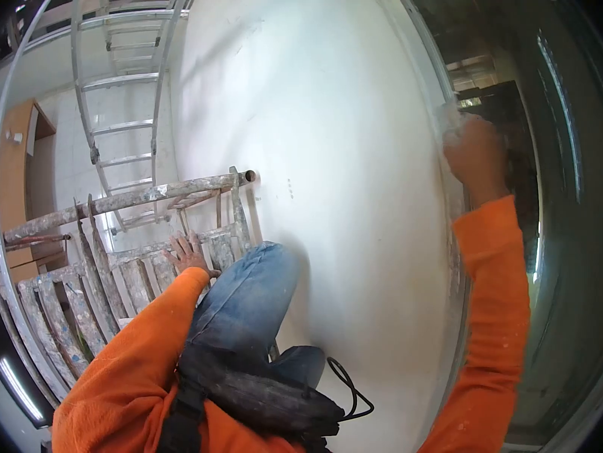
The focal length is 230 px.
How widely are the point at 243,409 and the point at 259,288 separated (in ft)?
0.861

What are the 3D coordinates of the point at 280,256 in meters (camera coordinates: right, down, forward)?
(-0.049, 0.068, 0.528)

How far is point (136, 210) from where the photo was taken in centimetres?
159.0

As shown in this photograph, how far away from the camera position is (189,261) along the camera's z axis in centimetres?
58.4

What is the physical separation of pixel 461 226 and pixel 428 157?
16.3 centimetres

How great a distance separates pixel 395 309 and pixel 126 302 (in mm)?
705

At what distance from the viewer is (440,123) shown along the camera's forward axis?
1.017 ft

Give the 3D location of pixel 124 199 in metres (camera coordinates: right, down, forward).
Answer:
(-0.463, -0.069, 0.477)

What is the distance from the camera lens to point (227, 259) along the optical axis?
2.236ft

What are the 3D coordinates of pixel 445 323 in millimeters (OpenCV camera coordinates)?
(297, 200, 381)

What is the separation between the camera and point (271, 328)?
44.5 centimetres

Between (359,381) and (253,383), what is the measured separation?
51.0 cm

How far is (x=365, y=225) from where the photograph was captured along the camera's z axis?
1.609 feet

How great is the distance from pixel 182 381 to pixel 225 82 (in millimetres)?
1013

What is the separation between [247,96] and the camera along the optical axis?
2.323 feet

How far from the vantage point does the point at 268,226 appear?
82.4 centimetres

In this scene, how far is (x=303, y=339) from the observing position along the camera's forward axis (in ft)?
2.665

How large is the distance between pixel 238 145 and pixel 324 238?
50.0 cm
